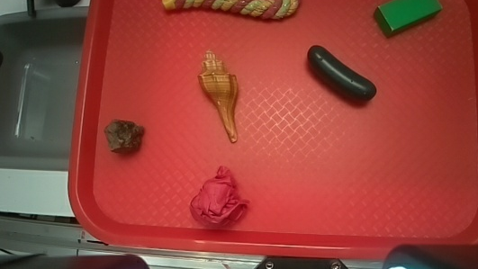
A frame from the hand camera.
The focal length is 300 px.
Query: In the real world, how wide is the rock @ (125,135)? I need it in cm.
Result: Around 3.5 cm
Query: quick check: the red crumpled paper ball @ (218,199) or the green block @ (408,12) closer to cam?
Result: The red crumpled paper ball
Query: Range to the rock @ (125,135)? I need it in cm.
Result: Around 27.2 cm
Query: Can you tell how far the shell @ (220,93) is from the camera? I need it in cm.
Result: Around 27.6 cm
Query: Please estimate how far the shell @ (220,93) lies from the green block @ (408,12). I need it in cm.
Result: Around 20.6 cm
